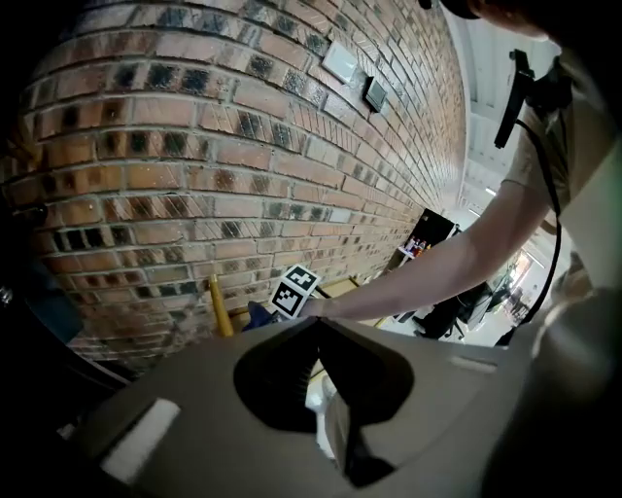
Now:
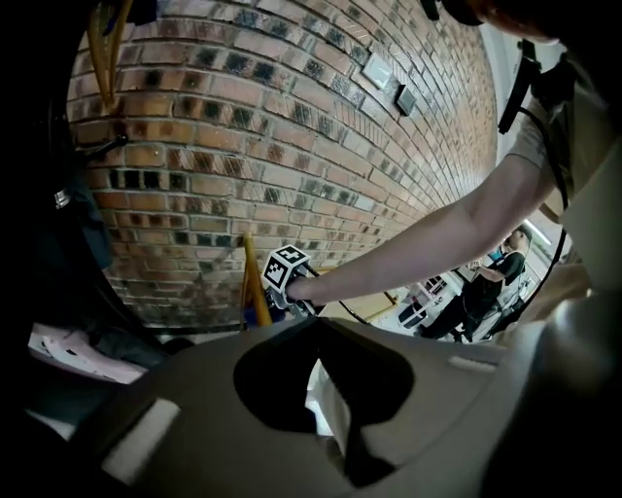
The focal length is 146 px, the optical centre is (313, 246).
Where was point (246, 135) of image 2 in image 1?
[184, 165]
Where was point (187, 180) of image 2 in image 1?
[130, 231]
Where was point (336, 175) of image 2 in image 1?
[304, 192]
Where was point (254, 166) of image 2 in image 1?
[201, 201]
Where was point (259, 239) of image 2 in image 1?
[227, 278]
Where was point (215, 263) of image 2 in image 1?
[186, 310]
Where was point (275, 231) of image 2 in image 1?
[244, 265]
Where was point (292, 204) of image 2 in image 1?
[257, 234]
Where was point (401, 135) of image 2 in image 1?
[373, 135]
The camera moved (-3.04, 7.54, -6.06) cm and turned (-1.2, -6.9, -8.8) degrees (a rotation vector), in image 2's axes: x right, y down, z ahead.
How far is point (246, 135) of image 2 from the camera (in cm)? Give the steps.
Same point in image 1: (184, 165)
Lens distortion: too large to triangulate
Depth ≈ 28.5 cm
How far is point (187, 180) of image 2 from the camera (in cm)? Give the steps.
Same point in image 1: (130, 231)
Lens distortion: too large to triangulate
Depth ≈ 28.5 cm
